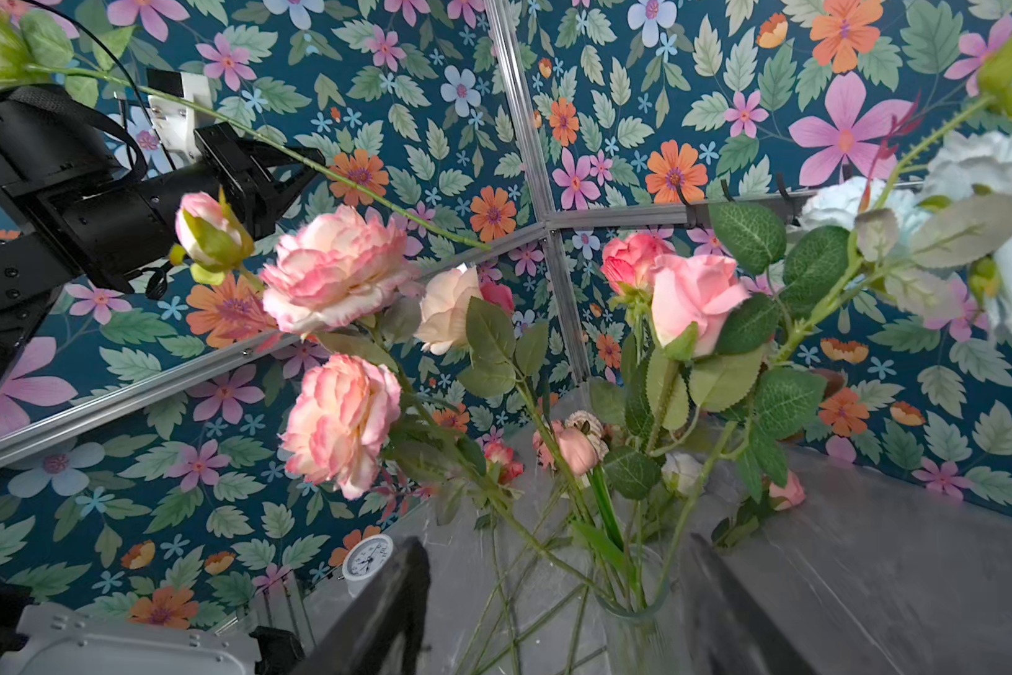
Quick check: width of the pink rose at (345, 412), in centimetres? 4.8 centimetres.
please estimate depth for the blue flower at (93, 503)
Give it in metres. 0.585 metres.
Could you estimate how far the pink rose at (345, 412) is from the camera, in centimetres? 20.3 centimetres.
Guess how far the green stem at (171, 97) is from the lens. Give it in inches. 14.6 inches.
